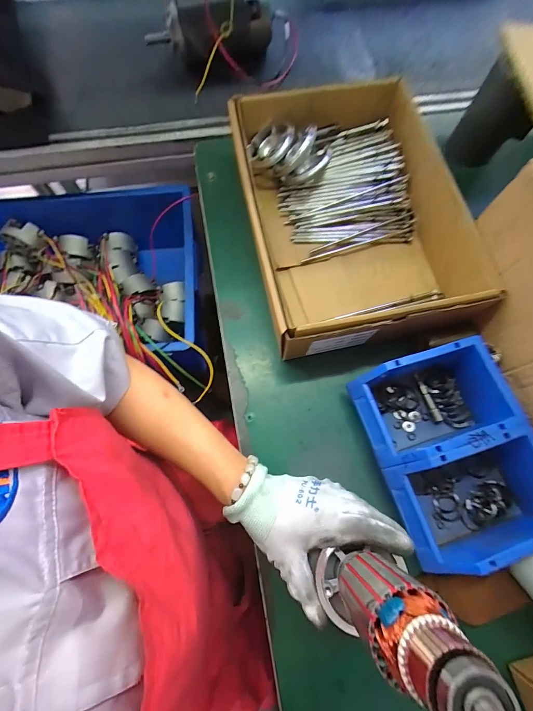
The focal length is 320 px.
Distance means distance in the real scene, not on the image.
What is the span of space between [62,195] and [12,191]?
8.5 cm

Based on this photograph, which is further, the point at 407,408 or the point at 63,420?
the point at 407,408

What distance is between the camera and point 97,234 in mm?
733

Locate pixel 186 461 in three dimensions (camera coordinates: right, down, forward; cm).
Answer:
(-7.8, 10.3, 31.6)

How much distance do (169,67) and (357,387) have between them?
0.713 metres

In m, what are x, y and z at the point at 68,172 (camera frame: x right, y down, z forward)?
(-0.372, -0.344, 0.610)

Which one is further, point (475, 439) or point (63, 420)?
point (475, 439)

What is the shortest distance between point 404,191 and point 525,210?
0.198 m

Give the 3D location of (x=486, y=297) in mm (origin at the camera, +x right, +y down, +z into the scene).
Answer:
(248, -65, 366)

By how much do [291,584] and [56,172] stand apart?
2.484 ft

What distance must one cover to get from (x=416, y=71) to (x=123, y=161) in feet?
1.975

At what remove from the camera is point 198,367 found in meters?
0.655

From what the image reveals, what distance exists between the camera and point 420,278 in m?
0.469

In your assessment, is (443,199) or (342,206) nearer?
(443,199)

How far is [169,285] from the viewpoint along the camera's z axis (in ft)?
2.205

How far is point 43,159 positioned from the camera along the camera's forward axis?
1.919ft

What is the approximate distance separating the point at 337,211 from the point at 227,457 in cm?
39.2

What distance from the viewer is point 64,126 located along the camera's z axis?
0.563 metres

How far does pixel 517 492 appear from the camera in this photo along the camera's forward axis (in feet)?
1.244

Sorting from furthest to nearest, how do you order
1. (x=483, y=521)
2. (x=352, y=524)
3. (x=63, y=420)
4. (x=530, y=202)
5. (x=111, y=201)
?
1. (x=111, y=201)
2. (x=483, y=521)
3. (x=530, y=202)
4. (x=352, y=524)
5. (x=63, y=420)

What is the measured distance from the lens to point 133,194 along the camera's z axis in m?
0.653

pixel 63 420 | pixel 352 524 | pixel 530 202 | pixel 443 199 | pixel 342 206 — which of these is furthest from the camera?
pixel 342 206

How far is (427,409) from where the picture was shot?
1.370 feet
